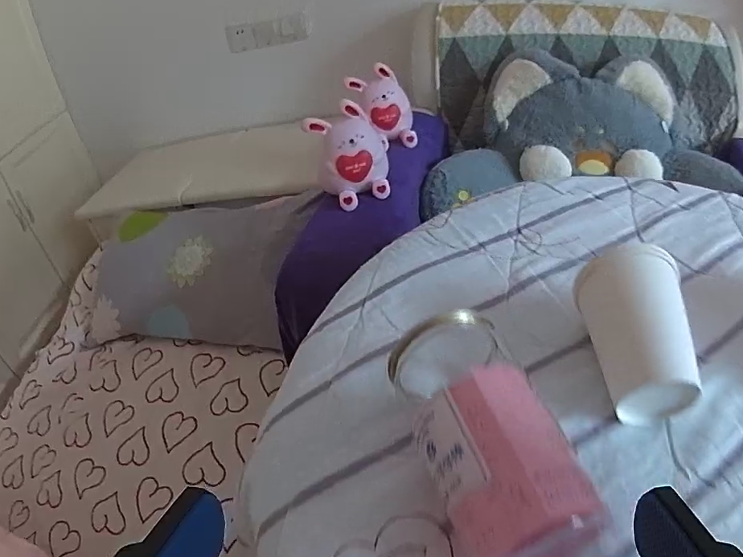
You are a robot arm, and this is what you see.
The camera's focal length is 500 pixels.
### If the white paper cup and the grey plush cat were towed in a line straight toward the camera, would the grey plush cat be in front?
no

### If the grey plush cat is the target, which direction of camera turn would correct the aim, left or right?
right

